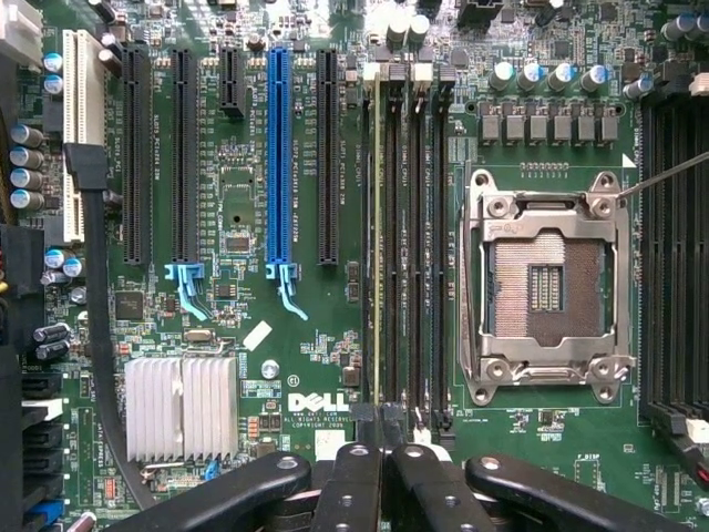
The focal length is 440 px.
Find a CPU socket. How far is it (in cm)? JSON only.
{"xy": [546, 287], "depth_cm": 19.1}
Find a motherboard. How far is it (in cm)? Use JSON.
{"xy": [288, 367], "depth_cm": 19.1}
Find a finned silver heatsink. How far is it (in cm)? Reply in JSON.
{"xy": [181, 408], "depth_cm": 18.3}
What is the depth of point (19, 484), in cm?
16.5
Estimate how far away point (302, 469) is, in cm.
9.7
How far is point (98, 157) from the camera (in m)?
0.172
